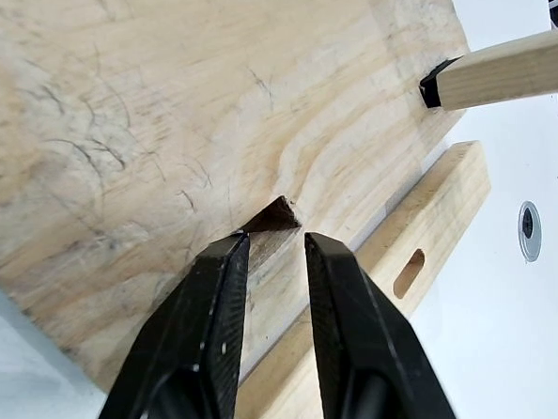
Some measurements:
Please determine how far apart point column 225, row 286 and point column 431, row 95 are. (in cm) 15.6cm.
Where along the depth axis is point column 225, row 286, counting from the camera in cm? 6.9cm.
ok so point column 242, row 21 and point column 431, row 95, which one is further away from the camera in this shot Point column 431, row 95.
